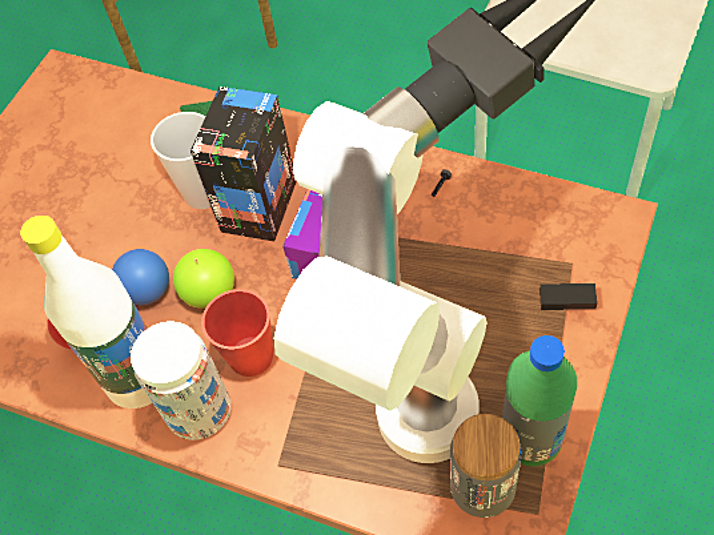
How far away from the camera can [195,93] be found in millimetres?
1311

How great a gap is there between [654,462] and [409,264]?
1.04m

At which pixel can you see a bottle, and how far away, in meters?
[89,312], 0.895 meters

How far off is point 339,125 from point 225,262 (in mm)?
317

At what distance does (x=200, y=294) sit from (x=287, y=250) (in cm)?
11.1

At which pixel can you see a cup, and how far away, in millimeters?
(239, 328), 1072 millimeters

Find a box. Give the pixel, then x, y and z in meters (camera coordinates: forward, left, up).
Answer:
(245,163), at (1.035, 0.123, 0.115)

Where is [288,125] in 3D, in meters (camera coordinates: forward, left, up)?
(1.264, 0.093, 0.192)

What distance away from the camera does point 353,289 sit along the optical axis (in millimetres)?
653

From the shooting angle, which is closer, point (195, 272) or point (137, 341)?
point (137, 341)

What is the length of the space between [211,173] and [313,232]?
0.13 metres

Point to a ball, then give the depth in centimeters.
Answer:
(143, 274), 108.2 centimeters

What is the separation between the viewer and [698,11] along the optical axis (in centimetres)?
195.4

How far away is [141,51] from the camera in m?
2.69

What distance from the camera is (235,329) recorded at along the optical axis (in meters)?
1.07

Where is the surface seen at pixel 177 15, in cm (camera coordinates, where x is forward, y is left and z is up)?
(275.4, 52.3, 73.8)

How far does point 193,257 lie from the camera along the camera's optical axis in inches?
42.71

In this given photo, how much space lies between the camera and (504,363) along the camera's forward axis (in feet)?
3.42

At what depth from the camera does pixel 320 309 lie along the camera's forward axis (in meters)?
0.65
